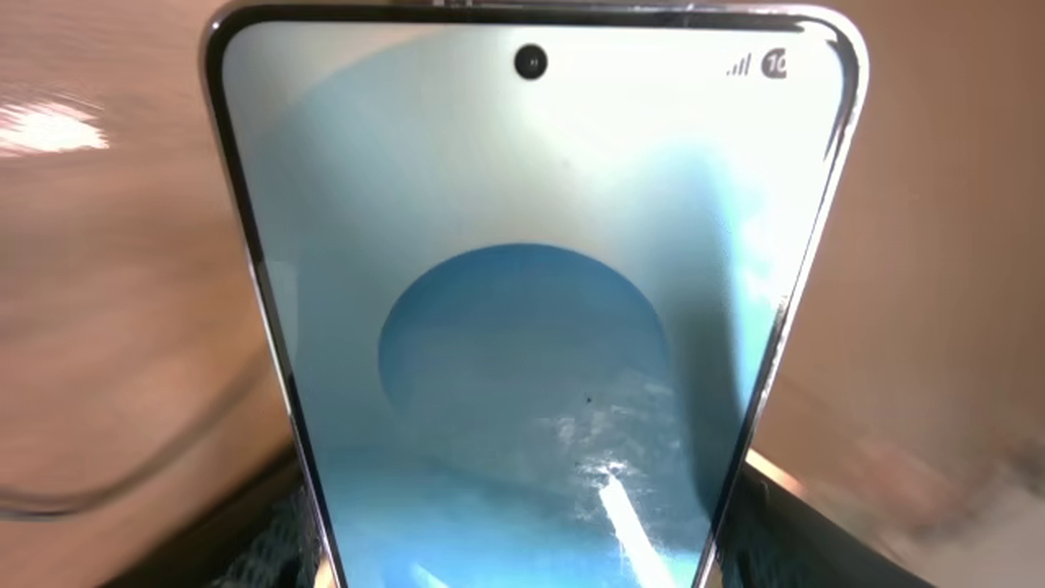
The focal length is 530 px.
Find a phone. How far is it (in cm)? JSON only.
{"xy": [534, 177], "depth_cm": 6.2}
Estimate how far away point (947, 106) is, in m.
0.664
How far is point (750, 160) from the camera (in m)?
0.061
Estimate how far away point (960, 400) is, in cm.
80.7
